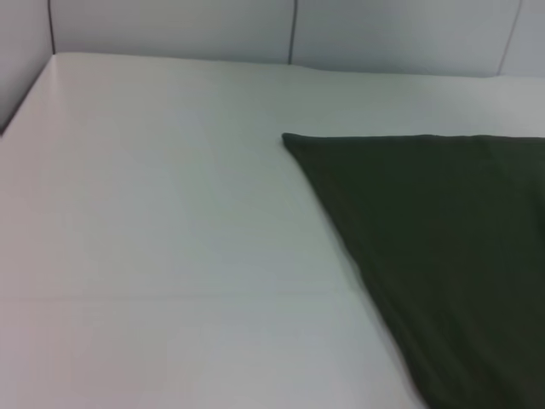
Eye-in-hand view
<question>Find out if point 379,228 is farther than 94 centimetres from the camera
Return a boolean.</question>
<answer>False</answer>
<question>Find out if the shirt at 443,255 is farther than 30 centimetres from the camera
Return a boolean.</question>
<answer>True</answer>
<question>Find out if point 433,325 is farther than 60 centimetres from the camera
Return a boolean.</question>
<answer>False</answer>
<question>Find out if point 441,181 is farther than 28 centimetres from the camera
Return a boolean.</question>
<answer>True</answer>
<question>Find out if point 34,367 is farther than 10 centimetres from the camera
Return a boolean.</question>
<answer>True</answer>
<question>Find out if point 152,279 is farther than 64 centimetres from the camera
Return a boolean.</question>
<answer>False</answer>
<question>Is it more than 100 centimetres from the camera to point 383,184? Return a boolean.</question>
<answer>False</answer>
